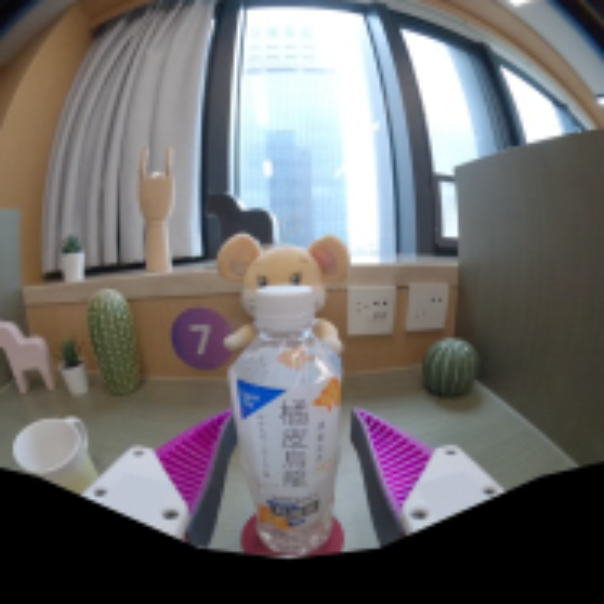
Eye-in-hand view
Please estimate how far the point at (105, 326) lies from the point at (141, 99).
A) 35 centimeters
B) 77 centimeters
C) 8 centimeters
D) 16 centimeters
B) 77 centimeters
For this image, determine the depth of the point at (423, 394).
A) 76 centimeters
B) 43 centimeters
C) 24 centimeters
B) 43 centimeters
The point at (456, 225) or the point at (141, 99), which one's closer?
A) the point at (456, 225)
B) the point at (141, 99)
B) the point at (141, 99)
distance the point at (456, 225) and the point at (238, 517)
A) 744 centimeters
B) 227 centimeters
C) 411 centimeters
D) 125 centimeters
D) 125 centimeters
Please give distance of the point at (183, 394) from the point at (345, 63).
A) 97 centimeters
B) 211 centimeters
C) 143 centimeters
C) 143 centimeters
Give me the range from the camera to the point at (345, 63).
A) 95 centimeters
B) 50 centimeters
A) 95 centimeters
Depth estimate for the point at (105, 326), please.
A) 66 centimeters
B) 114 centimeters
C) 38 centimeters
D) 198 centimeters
C) 38 centimeters
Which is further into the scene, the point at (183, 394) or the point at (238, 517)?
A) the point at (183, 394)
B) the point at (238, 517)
A) the point at (183, 394)
